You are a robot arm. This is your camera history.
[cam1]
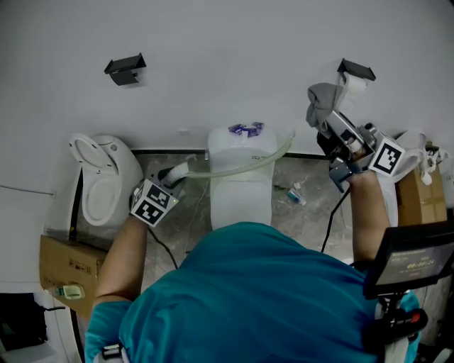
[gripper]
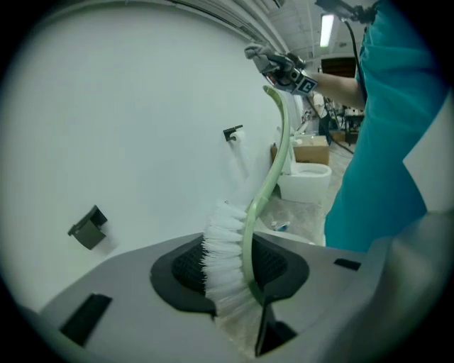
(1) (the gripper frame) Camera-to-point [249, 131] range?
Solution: Looks like 44.3 inches.
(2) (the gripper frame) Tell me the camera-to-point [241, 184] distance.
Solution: Maybe 42.3 inches.
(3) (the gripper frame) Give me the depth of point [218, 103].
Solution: It's 31.2 inches away.
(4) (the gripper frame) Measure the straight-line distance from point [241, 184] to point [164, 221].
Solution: Roughly 29.6 inches.
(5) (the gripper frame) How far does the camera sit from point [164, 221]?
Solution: Roughly 22.3 inches from the viewpoint.
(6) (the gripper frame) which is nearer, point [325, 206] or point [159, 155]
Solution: Point [159, 155], it seems.
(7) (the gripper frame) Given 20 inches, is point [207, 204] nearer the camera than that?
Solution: Nope
